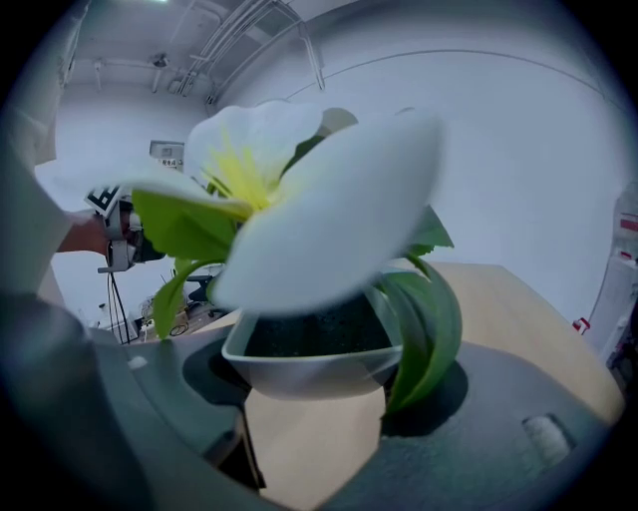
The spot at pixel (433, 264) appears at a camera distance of 64.8 cm.
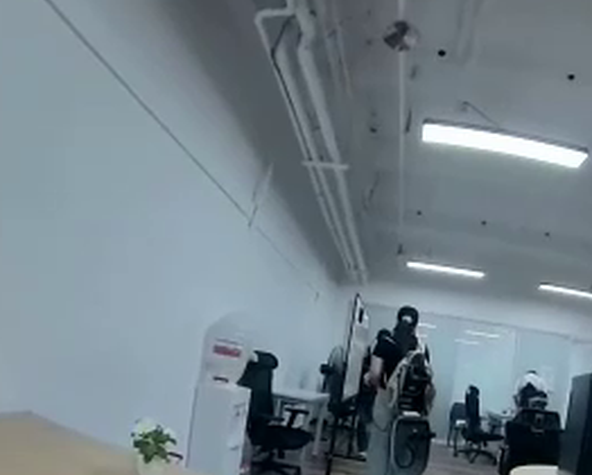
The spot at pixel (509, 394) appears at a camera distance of 375.3 cm.
